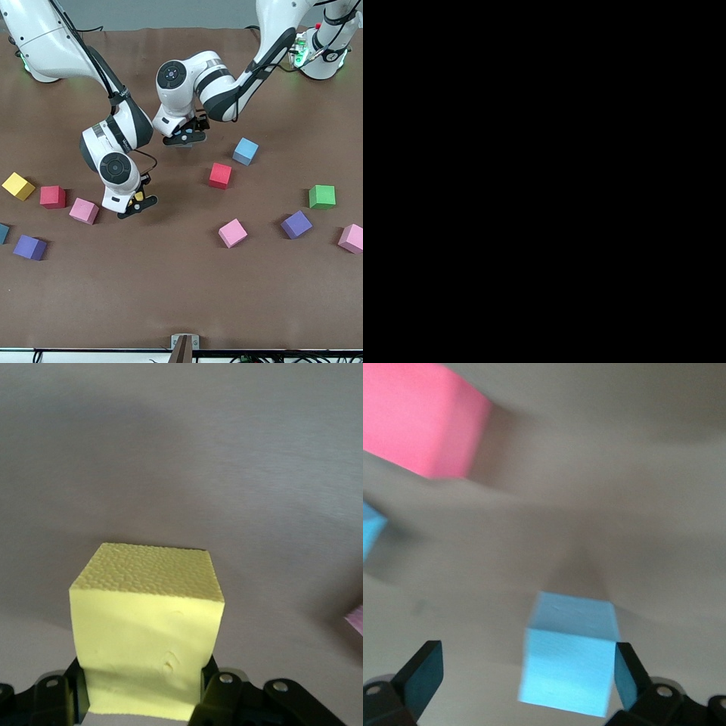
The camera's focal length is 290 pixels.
The distance between the lens and the yellow block seen at [148, 624] is 5 inches.
The distance of pixel [133, 416] from the yellow block seen at [148, 624] is about 4 inches.
In this photo, of pixel [248, 388] and pixel [261, 681], the one closer to the camera is pixel [248, 388].
The camera sees pixel [194, 563] at a depth of 6 inches.
Weighing pixel [333, 650] against pixel [114, 430] for camera distance, the nearer is pixel [114, 430].
Pixel [133, 416] lies at roughly 6 inches from the camera.
The Euclidean distance from pixel [248, 388] to pixel [261, 681] measures 7 inches.
